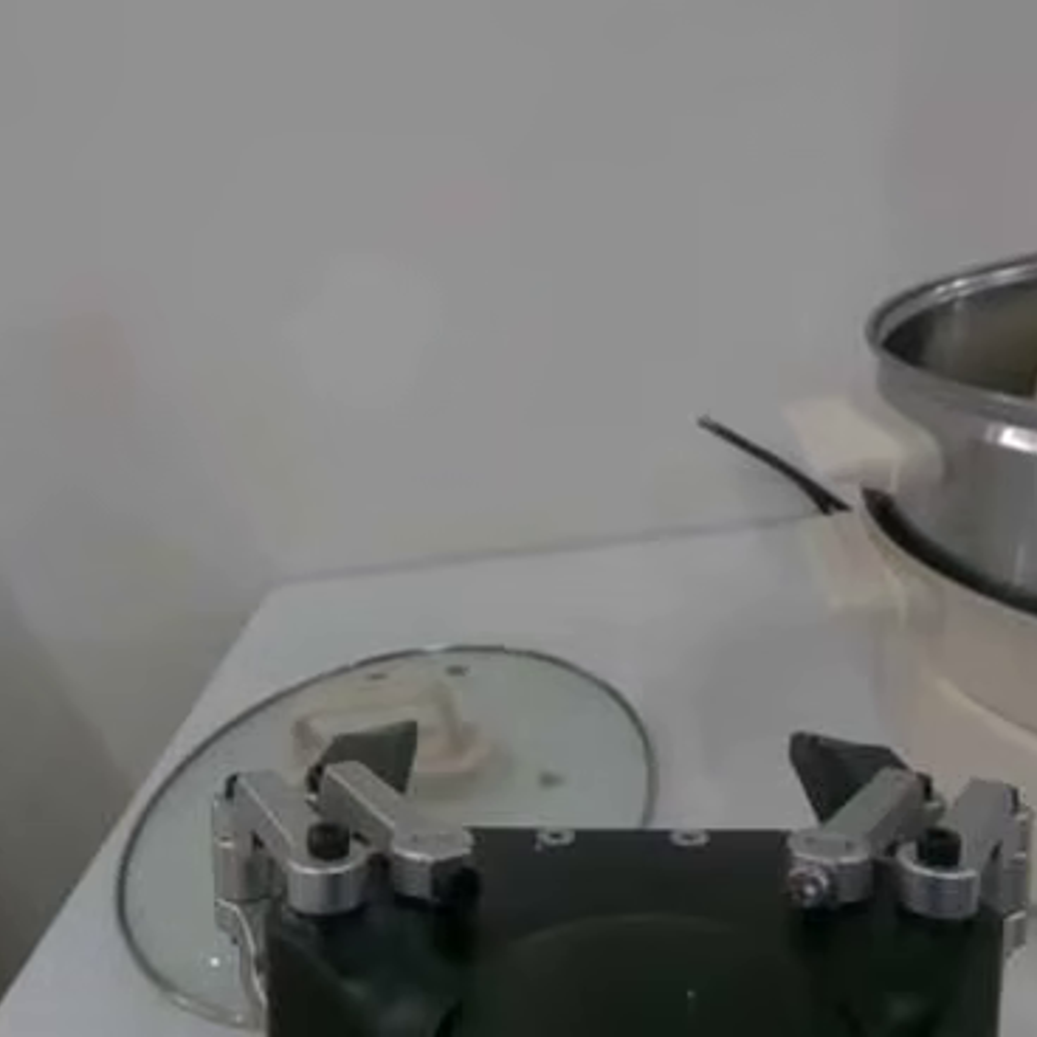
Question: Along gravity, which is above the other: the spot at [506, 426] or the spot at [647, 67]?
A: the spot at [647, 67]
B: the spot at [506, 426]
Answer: A: the spot at [647, 67]

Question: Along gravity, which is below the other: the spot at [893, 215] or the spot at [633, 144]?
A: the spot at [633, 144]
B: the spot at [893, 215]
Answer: B: the spot at [893, 215]

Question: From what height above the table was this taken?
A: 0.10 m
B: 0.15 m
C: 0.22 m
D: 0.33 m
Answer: D: 0.33 m

